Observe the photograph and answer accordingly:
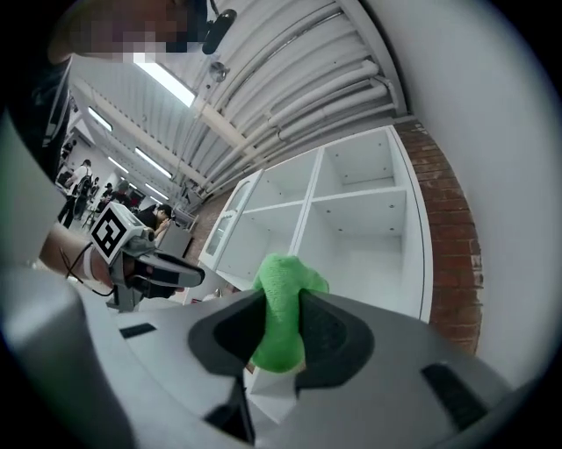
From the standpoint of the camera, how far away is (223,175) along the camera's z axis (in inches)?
83.47

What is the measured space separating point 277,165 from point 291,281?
747 mm

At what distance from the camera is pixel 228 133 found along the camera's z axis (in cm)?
161.7

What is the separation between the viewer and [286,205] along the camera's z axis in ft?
1.56

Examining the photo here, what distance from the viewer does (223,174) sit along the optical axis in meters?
2.13

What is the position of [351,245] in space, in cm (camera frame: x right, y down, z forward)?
(27.0, 8.4, 49.0)

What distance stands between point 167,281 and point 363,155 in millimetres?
721

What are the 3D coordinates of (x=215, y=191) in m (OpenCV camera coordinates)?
(-1.565, -0.746, 2.805)

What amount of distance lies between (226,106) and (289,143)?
1122mm

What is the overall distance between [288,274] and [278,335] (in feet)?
0.16

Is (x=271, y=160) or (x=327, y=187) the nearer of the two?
(x=327, y=187)

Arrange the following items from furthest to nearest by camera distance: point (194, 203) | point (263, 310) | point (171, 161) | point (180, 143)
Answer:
1. point (194, 203)
2. point (171, 161)
3. point (180, 143)
4. point (263, 310)

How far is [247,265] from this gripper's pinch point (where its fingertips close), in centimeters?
64.8

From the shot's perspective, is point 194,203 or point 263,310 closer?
point 263,310

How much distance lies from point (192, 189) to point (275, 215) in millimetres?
3996

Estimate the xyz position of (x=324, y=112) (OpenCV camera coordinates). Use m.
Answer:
(0.324, -0.889, 0.849)

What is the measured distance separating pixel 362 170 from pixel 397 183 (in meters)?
0.19

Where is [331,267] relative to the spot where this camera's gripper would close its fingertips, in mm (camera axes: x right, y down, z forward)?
(194, 119, 383)

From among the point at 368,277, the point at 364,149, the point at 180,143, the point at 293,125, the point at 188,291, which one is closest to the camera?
the point at 368,277

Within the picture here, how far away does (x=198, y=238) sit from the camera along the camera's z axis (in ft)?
7.57

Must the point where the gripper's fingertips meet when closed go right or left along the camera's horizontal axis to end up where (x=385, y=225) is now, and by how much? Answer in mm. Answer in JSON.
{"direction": "right", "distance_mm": 341}

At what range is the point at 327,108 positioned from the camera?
821 mm

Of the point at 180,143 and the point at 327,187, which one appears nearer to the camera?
the point at 327,187

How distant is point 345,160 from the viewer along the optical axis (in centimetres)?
54.0

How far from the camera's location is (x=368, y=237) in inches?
18.22

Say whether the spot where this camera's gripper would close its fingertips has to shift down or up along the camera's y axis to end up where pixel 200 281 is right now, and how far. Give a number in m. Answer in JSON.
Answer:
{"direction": "down", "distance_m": 0.042}

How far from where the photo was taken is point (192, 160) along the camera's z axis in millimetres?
2657
